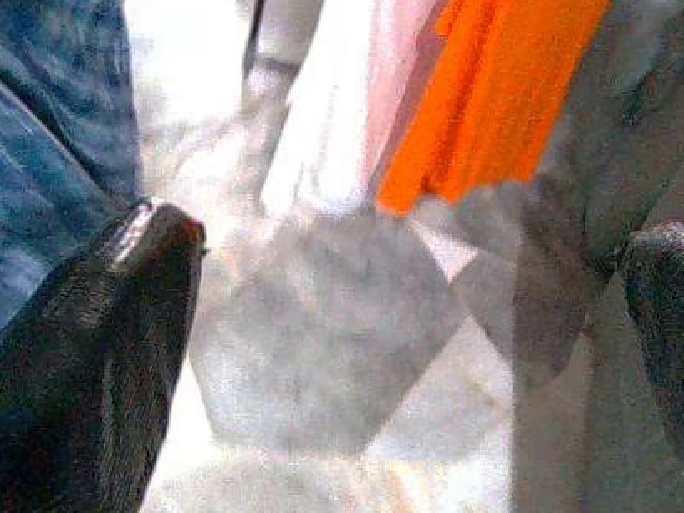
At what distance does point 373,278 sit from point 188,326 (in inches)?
37.52

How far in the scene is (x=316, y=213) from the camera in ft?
3.68

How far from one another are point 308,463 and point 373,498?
9.0 cm

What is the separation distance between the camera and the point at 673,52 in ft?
3.02

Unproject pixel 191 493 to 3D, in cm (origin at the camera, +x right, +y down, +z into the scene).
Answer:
(-17.2, 27.3, 79.8)

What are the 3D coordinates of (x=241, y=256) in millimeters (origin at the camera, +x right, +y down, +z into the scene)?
(-150, -1, 1035)

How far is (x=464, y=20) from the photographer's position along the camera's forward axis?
71.8cm

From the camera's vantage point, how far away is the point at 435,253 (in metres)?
1.10

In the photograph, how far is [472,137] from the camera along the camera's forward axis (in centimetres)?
81.6

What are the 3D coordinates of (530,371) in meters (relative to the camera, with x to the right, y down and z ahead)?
(0.276, 0.167, 0.982)

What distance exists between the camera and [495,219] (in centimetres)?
118.5

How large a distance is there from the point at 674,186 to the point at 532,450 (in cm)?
38.9

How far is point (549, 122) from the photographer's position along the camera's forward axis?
0.90 meters

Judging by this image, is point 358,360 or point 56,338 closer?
point 56,338

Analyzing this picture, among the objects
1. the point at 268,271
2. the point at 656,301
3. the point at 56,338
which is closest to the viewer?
the point at 56,338

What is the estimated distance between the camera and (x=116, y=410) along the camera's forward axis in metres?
0.07

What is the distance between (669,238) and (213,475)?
793 millimetres

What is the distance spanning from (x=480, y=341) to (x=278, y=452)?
13.54 inches

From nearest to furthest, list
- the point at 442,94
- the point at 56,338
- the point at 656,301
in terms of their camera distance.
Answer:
the point at 56,338 → the point at 656,301 → the point at 442,94

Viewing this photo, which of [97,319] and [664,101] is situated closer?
[97,319]

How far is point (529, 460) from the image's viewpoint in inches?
35.18

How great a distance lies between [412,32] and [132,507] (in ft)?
2.62
